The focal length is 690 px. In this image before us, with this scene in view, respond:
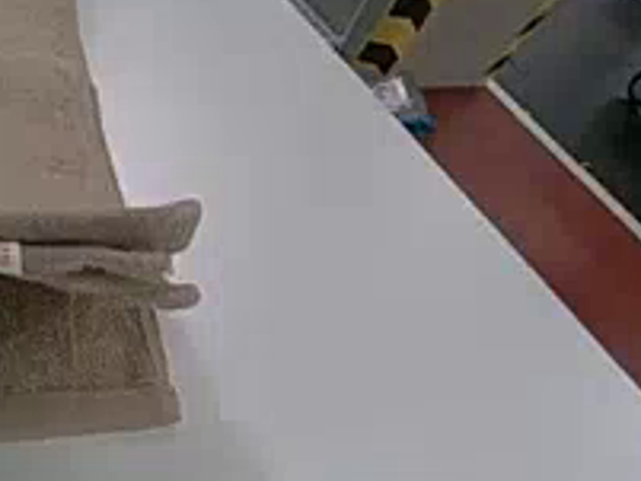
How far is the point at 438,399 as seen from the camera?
0.364 metres

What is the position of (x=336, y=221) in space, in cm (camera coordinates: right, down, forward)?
(0.8, -1.1, 42.0)

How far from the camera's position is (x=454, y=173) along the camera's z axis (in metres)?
2.421

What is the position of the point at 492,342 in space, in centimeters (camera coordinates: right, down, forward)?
(9.6, 5.9, 42.1)

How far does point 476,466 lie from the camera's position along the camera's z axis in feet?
1.138

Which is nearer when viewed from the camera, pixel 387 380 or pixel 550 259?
pixel 387 380

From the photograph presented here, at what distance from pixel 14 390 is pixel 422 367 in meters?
0.213

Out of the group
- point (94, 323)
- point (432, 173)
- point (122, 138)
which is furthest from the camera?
point (432, 173)

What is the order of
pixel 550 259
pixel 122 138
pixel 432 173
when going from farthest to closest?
1. pixel 550 259
2. pixel 432 173
3. pixel 122 138

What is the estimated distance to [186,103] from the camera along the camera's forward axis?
0.421 metres

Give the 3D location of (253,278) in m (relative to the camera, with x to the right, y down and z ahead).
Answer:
(-0.035, 0.019, 0.349)

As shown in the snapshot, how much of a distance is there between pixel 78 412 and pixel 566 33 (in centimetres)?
456.8

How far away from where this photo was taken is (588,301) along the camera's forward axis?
2.302 metres

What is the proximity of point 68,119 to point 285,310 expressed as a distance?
0.148 m

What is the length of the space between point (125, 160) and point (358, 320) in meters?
0.149

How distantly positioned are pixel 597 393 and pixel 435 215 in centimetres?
14.3

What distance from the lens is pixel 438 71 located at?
9.000 ft

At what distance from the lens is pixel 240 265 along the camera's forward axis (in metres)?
0.351

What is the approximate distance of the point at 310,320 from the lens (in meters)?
0.353

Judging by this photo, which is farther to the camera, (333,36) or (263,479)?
(333,36)

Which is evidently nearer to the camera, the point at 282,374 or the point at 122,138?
the point at 282,374

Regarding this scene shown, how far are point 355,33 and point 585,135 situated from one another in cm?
138.8

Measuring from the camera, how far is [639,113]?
3959 millimetres
